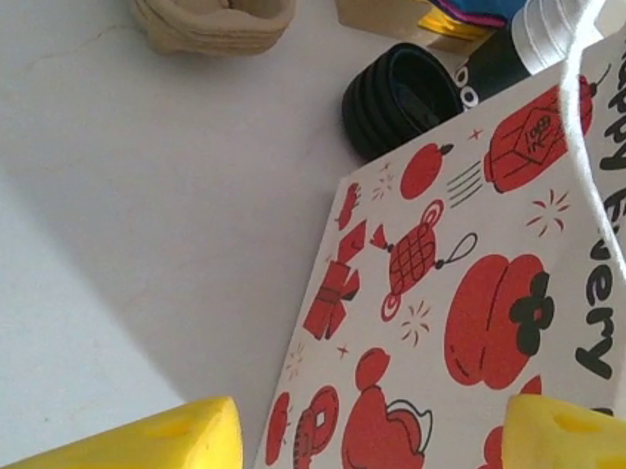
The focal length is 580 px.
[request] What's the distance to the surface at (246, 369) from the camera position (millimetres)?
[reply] 370mm
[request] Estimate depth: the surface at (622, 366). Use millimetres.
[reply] 154mm
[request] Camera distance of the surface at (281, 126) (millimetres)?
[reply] 438mm
